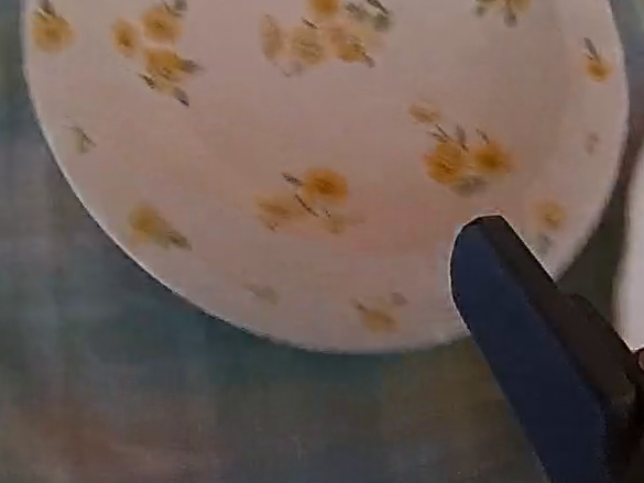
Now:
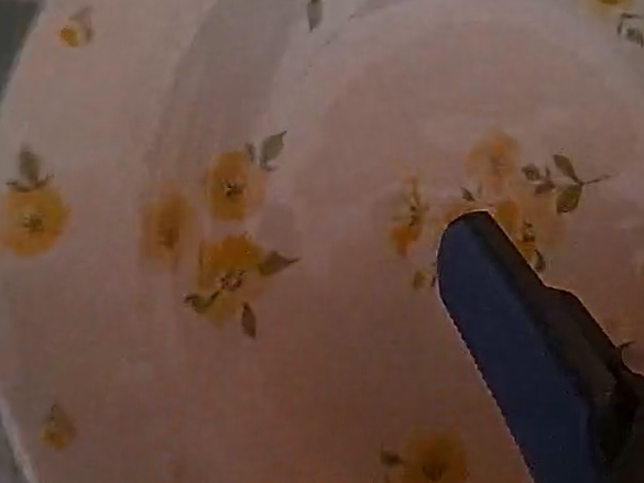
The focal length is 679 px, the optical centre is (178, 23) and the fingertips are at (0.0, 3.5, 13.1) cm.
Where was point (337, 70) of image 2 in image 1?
out of view
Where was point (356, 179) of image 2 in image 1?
[236, 17]
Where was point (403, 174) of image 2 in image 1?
[264, 13]
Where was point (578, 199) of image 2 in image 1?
[388, 22]
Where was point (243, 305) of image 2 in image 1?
[176, 88]
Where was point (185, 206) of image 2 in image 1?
[132, 29]
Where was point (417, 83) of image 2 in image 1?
out of view
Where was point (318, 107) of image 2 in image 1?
out of view
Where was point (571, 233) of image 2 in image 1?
[388, 43]
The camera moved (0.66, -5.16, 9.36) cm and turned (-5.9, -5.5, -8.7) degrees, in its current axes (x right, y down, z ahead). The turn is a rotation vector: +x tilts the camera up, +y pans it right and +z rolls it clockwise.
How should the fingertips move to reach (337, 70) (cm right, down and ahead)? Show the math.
In image 1: out of view, so can't triangulate
Estimated depth ≈ 13.6 cm
Right of the camera = (x − centre x) × depth / focal length = (337 − 178) × 13.6 / 679 = 3.2 cm
Down from the camera = (y − centre y) × depth / focal length = (70 − 23) × 13.6 / 679 = 0.9 cm
From the fingertips = (right, down, depth) − fingertips = (3.2, 0.9, 13.6) − (0.0, 3.5, 13.1) = (3.2, -2.6, 0.5) cm
Between the fingers? no
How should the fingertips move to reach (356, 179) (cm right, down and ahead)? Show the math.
In image 1: (236, 17)
Lens distortion: small
With the camera's turn undone = (236, 17) rotated by (5.9, 5.5, 8.7) degrees = (308, -40)
Shift in y = -40 − 179 = -219 px
Pixels from centre = -40 − 23 = -63 px
Depth = (focal length × move down − pixels from centre × move ahead) / shift = (679 × (-5.16) − (-63) × 9.36) / (-219) = (-3503.64 − (-589.68)) / (-219) = -2913.96 / (-219) = 13.3 cm
Right of the camera ≈ 3.6 cm
Down from the camera ≈ 3.2 cm
From the fingertips = (right, down, depth) − fingertips = (3.6, 3.2, 13.3) − (0.0, 3.5, 13.1) = (3.6, -0.3, 0.2) cm
Between the fingers? maybe
